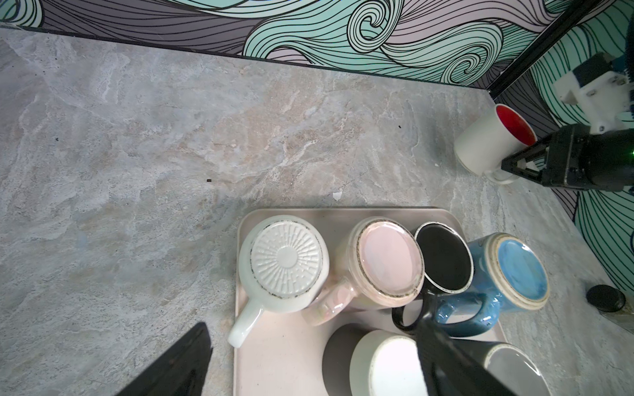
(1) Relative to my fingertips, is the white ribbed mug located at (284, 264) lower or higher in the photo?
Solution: Higher
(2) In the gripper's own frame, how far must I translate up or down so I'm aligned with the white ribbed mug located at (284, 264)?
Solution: Down 2.4 inches
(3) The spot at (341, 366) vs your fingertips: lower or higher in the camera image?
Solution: Lower
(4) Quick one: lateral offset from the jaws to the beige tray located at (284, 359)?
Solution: Left 1.3 inches
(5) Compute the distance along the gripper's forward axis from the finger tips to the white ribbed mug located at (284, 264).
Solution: Around 4.2 inches
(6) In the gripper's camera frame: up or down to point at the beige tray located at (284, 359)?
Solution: Down
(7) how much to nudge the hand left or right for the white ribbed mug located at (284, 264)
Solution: Left 1.1 inches
